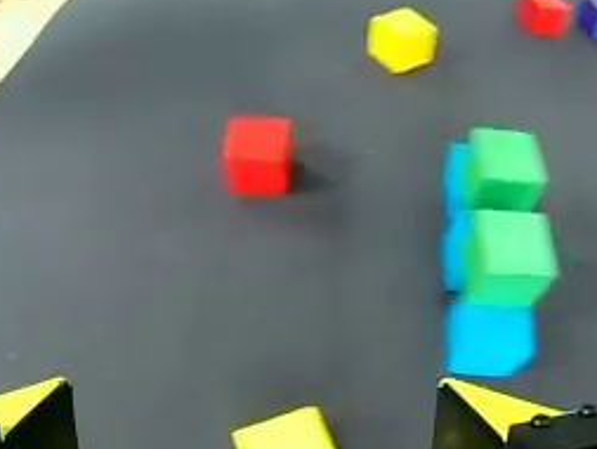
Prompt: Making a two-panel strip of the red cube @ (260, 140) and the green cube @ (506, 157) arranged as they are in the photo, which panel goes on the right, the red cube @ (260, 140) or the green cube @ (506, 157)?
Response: the green cube

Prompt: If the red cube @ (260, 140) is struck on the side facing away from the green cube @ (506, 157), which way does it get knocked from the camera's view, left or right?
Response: right

